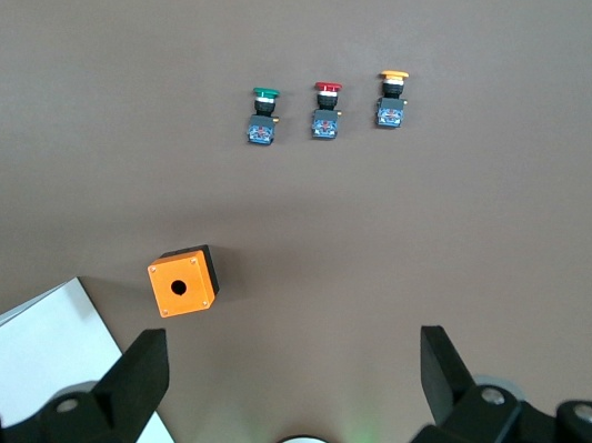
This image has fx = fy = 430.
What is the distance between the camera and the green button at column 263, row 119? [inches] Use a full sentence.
The green button at column 263, row 119 sits 24.0 in from the camera.
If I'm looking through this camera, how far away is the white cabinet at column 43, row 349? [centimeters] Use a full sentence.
The estimated depth of the white cabinet at column 43, row 349 from the camera is 53.0 cm.
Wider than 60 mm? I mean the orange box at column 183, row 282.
yes
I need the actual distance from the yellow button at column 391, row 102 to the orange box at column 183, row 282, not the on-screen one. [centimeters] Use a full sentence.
The 3D distance between the yellow button at column 391, row 102 and the orange box at column 183, row 282 comes to 39.1 cm.
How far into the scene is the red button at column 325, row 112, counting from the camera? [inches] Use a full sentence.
The red button at column 325, row 112 has a depth from the camera of 23.9 in.
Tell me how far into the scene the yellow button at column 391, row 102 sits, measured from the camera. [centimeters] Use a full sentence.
Seen from the camera, the yellow button at column 391, row 102 lies at a depth of 60.9 cm.
